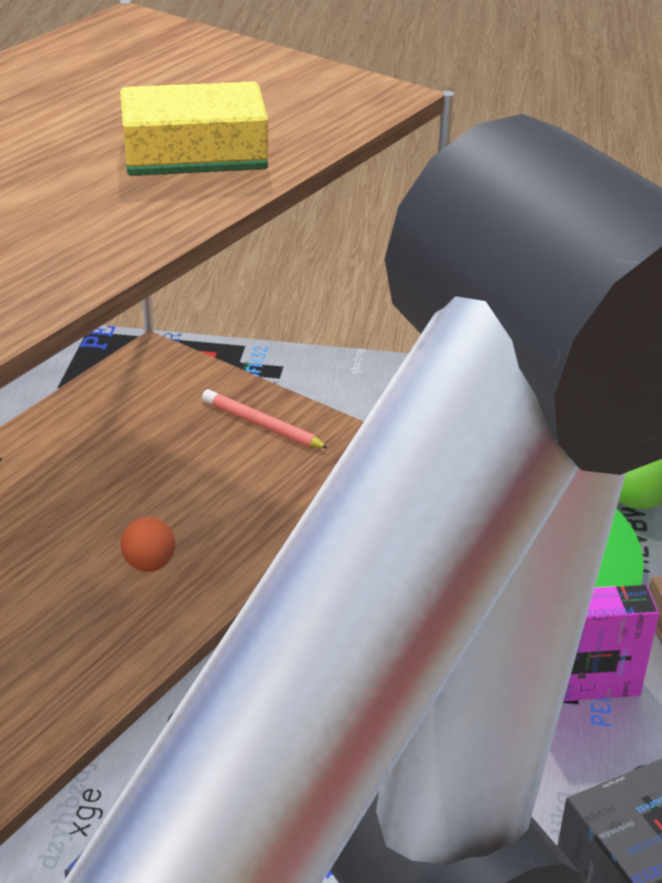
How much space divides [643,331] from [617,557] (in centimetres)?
63.6

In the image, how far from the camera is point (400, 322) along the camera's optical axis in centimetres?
246.1

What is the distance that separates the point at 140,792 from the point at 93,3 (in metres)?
3.613

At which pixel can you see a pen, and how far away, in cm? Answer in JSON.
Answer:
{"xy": [262, 419], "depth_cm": 114.9}

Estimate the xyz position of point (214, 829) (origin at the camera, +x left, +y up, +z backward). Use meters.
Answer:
(0.034, -0.114, -0.402)

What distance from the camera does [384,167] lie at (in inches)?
116.61

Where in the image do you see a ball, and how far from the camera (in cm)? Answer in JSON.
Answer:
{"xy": [147, 544], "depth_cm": 98.6}

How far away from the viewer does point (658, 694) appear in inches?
37.03

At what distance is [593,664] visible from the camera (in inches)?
35.99

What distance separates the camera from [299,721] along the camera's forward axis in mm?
408

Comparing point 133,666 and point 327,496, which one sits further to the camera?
point 133,666

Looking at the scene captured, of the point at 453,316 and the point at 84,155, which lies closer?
the point at 453,316

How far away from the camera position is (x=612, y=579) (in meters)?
1.015

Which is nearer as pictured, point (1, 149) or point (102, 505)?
point (1, 149)

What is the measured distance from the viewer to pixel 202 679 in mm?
431

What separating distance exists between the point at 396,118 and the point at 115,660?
41.3 centimetres

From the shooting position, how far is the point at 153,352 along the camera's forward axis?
1.245 m

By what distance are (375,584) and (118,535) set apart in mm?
651

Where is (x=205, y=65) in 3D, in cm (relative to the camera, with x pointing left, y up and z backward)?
(9.0, 27.0, -98.8)
